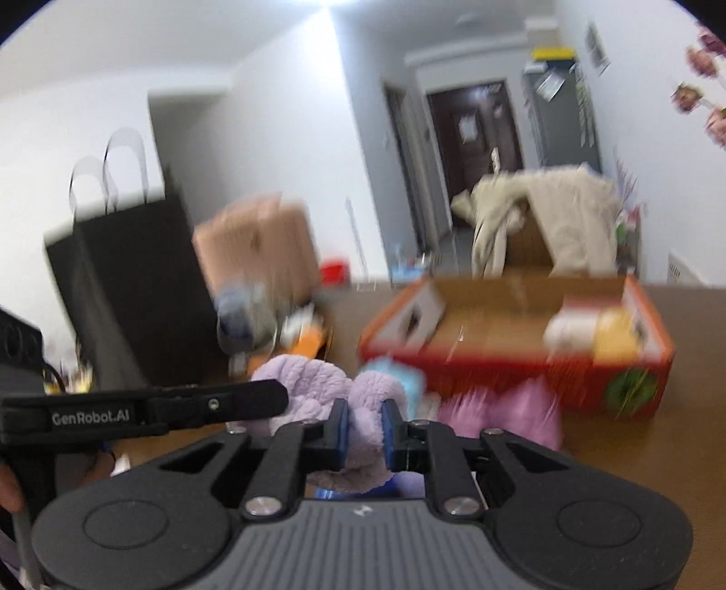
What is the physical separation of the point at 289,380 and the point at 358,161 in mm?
2869

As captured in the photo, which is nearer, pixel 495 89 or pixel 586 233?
pixel 586 233

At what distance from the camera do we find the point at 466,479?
0.216 ft

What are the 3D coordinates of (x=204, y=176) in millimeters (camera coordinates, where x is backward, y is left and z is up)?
(-3455, 1951, 1828)

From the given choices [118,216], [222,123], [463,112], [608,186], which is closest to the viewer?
[118,216]

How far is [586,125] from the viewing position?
195.9 centimetres

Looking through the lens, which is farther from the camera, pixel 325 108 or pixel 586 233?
pixel 325 108

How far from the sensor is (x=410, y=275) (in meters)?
2.939

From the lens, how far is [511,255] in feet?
3.429

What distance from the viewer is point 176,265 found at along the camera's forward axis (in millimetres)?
499

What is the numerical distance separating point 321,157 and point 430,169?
74.79 inches

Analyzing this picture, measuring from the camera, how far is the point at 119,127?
1.853 meters

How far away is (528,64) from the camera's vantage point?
1.926 meters

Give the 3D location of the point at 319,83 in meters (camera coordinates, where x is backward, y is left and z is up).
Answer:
(-2.384, 0.410, 2.157)

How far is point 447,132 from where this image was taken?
13.249 ft

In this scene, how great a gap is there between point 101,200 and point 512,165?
15.247ft

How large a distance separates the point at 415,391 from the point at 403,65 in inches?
183.66

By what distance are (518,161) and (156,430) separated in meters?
4.809

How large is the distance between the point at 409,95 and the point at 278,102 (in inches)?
73.21

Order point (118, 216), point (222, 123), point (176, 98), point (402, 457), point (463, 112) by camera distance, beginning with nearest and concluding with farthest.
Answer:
point (402, 457)
point (118, 216)
point (176, 98)
point (222, 123)
point (463, 112)

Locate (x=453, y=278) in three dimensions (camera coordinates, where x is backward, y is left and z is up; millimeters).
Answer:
(-515, -139, 77)

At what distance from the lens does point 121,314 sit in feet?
1.200
